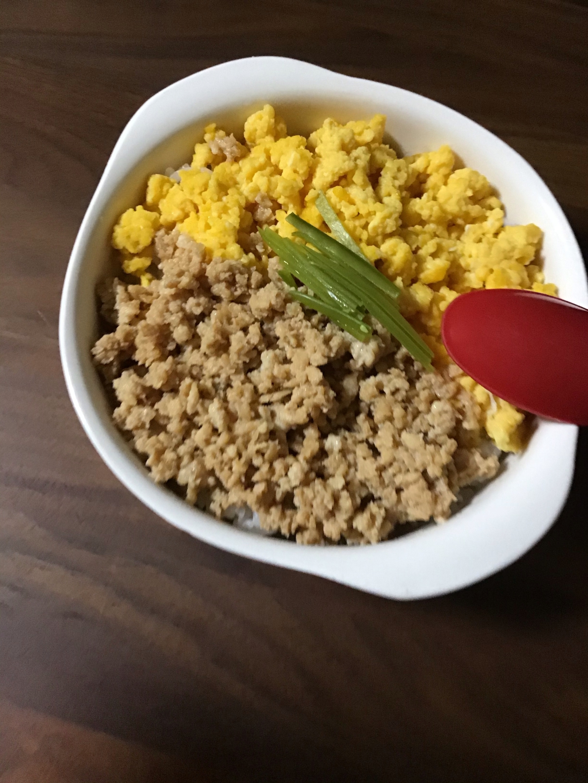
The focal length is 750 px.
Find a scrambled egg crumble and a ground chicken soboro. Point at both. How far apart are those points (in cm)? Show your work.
Scrambled egg crumble: pixel (372, 208), depth ≈ 20.2 cm
Ground chicken soboro: pixel (281, 401), depth ≈ 19.5 cm
Gap across the image ≈ 5.8 cm
Depth gap = 20.2 − 19.5 = 0.7 cm
Straight-line distance = √(gap across the image² + depth gap²) = √(5.8² + 0.7²) = 5.8 cm
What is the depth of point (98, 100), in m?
0.24
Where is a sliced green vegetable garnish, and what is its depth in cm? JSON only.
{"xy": [342, 285], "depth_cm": 19.7}
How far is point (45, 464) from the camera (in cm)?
22.0
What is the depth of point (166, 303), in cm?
19.7
